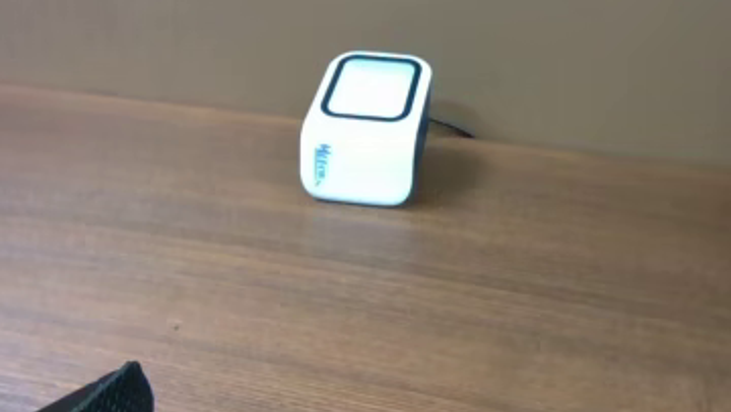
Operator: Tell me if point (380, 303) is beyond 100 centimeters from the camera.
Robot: nope
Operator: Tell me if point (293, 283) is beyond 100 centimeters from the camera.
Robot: nope
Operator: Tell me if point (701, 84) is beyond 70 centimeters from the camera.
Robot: nope
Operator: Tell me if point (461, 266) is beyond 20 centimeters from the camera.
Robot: yep
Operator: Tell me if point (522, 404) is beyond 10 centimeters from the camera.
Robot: yep
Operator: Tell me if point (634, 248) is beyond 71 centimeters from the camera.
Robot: nope
